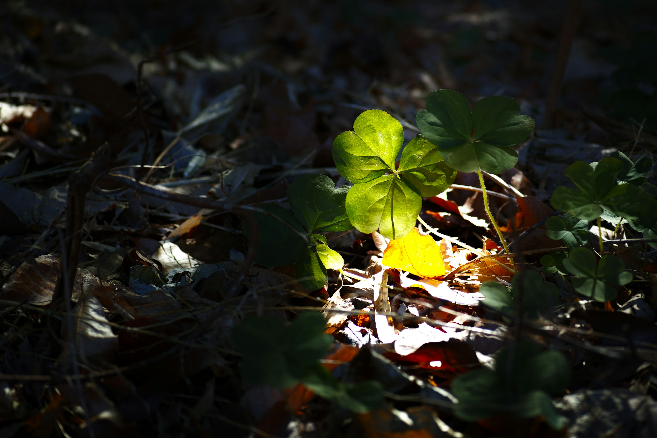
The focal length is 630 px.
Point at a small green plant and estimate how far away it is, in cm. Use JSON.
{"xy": [474, 134], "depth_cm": 22.7}
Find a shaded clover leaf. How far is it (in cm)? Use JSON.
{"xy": [297, 360], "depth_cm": 17.9}
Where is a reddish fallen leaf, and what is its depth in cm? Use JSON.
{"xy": [439, 358], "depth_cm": 20.4}
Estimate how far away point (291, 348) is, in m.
0.181
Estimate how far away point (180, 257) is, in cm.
25.1
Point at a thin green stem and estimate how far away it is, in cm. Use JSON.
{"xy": [491, 216], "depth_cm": 23.8}
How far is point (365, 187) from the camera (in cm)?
22.8
